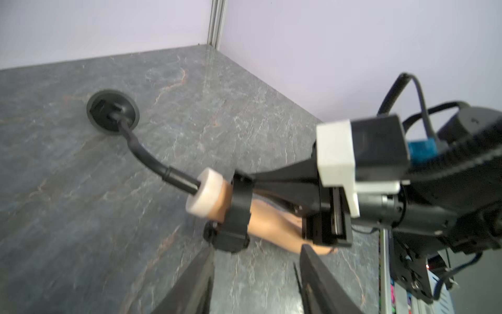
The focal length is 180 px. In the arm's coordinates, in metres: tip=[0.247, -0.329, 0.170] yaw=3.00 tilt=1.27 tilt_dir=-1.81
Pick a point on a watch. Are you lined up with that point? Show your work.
Watch: at (239, 207)
Where the gripper would land if it went straight down: (208, 301)
Gap right in the image ≈ 0.001 m
Gap up in the image ≈ 0.051 m
Image right, in the arm's axes = (cos(yaw), sin(yaw)) = (cos(3.00), sin(3.00)) = (-0.990, 0.141)
Image up, in the arm's axes = (-sin(yaw), cos(yaw)) = (-0.141, -0.990)
Move = gap right * image right + gap up * image up = 0.001 * (-0.990, 0.141) + 0.051 * (-0.141, -0.990) = (-0.008, -0.050) m
Goal = tip + move = (0.247, -0.329) + (-0.008, -0.050) = (0.239, -0.379) m
Distance to move = sqrt((-0.008)^2 + (-0.050)^2) = 0.051 m
Lined up (within 0.02 m)? 0.051 >= 0.02, so no
